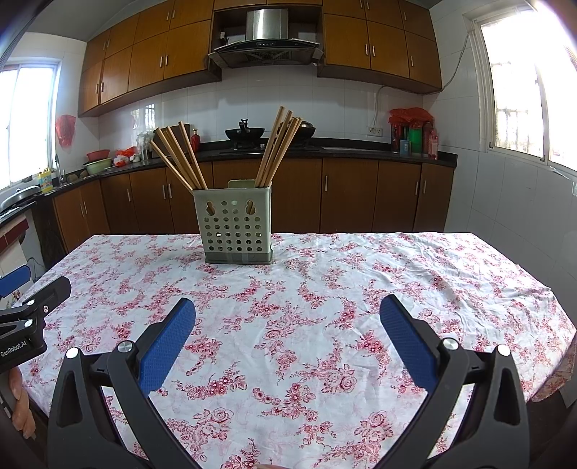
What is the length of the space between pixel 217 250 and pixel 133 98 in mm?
2297

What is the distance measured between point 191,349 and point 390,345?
0.24m

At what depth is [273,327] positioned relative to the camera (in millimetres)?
268

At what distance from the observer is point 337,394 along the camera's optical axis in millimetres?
177

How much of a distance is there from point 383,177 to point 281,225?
849 mm

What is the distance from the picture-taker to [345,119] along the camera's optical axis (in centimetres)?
184.9

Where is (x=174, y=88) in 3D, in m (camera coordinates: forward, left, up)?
(1.616, 1.112, 1.418)

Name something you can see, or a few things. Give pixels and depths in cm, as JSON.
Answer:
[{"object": "wok", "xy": [245, 134], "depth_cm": 151.7}, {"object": "floral tablecloth", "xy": [325, 288], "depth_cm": 34.5}]

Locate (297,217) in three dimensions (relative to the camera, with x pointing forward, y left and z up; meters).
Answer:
(1.620, -0.067, 0.125)

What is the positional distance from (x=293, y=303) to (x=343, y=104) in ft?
6.72

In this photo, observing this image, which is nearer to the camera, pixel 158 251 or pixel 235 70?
pixel 158 251

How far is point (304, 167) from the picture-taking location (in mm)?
1477

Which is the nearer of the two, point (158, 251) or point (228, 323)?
point (228, 323)

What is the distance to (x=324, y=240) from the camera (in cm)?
50.4

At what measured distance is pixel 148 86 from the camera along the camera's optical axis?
4.392 feet

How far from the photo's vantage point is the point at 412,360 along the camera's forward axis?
0.07 m

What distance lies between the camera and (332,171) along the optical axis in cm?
148.8

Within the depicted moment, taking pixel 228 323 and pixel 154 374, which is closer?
pixel 154 374
